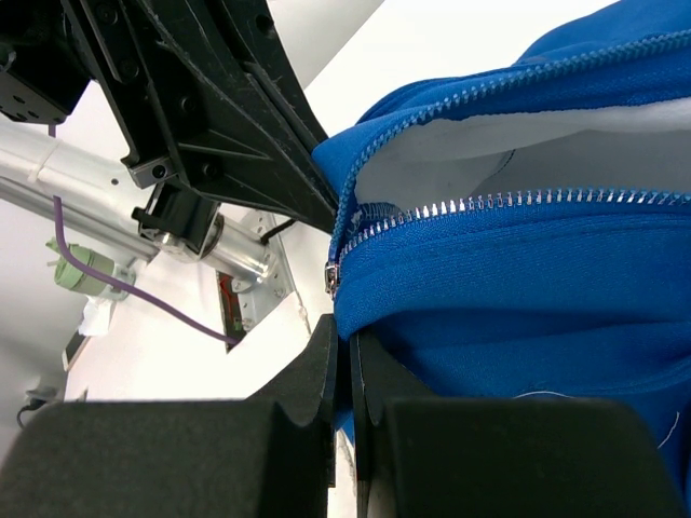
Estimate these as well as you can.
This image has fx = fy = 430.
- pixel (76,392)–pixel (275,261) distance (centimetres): 56
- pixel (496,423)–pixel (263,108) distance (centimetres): 15
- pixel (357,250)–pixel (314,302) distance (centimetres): 36
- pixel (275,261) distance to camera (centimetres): 55
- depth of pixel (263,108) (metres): 0.15
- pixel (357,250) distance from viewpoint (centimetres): 12
